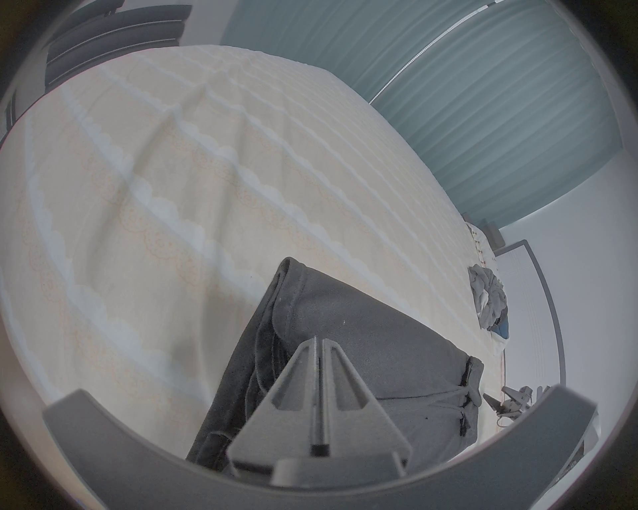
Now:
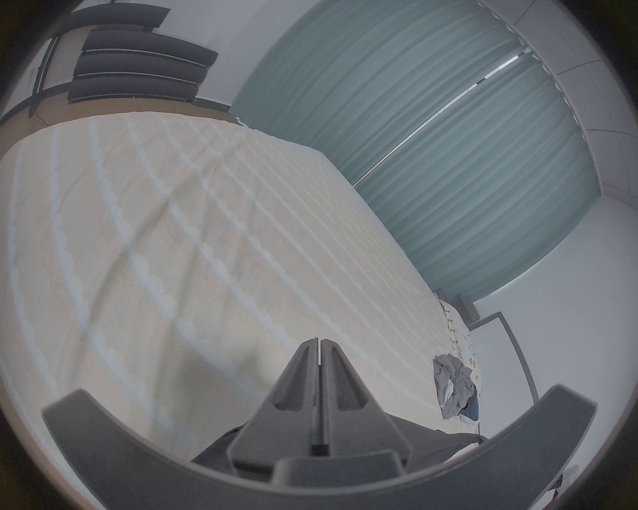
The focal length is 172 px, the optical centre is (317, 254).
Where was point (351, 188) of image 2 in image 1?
[369, 106]
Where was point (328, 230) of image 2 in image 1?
[358, 127]
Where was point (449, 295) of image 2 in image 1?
[475, 219]
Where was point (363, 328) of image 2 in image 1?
[408, 213]
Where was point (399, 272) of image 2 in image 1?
[429, 183]
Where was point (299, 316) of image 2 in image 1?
[352, 184]
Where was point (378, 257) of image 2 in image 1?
[408, 163]
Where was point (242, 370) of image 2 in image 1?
[311, 217]
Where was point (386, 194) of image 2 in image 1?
[406, 110]
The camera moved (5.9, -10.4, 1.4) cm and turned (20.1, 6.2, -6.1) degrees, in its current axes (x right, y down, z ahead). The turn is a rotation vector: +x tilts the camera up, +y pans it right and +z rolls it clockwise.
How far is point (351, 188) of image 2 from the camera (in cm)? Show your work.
Match in image 1: (369, 106)
Lens distortion: too large to triangulate
Depth by eye ≈ 107.3 cm
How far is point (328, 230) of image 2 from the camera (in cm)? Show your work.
Match in image 1: (358, 127)
Lens distortion: too large to triangulate
Depth by eye ≈ 47.4 cm
